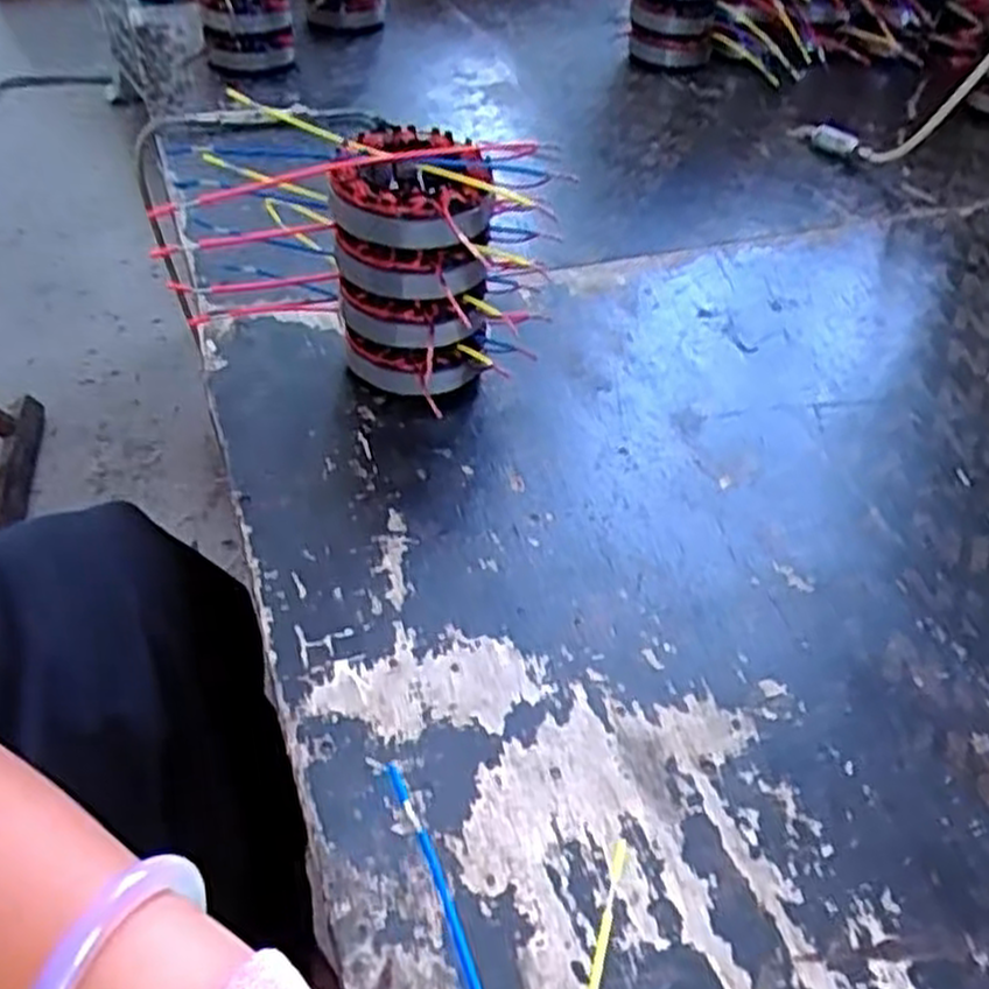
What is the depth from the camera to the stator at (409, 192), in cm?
49.6
